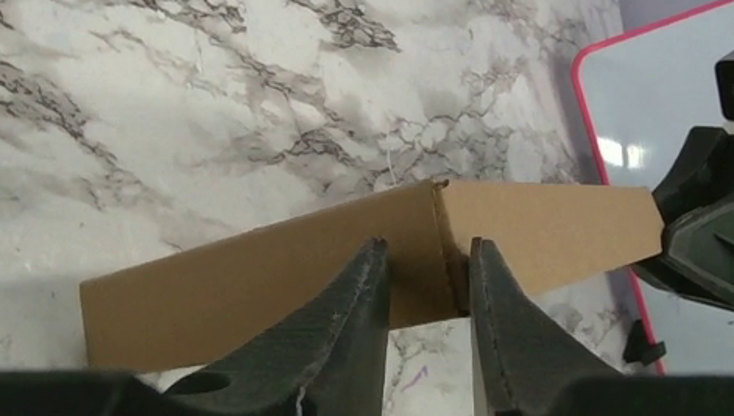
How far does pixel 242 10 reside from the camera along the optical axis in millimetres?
294

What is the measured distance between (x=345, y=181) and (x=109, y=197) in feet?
0.412

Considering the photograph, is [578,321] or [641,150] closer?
[578,321]

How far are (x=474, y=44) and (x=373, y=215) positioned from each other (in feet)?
1.137

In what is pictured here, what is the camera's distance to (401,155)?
37.9 centimetres

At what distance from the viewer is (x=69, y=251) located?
0.727 ft

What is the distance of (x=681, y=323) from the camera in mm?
644

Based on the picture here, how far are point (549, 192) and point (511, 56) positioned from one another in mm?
355

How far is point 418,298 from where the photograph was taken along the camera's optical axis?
5.94 inches

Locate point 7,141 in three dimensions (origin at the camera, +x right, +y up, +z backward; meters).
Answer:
(-0.104, 0.020, -0.211)

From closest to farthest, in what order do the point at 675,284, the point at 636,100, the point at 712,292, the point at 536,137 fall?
the point at 712,292
the point at 675,284
the point at 536,137
the point at 636,100

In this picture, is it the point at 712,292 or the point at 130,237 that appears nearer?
the point at 130,237

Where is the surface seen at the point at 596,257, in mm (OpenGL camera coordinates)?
(79, -17, -225)

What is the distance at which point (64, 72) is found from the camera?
0.745 ft

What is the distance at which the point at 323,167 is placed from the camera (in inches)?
12.75

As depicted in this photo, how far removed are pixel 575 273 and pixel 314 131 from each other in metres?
0.156

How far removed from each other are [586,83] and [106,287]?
486 mm

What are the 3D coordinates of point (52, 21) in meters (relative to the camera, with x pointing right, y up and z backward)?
(-0.099, 0.060, -0.226)

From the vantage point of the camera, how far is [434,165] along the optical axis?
1.328 ft

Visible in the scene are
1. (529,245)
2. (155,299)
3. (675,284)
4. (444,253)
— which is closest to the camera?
(444,253)

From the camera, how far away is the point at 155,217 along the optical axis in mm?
247

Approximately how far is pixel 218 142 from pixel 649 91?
0.463 meters

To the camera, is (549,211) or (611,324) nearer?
(549,211)
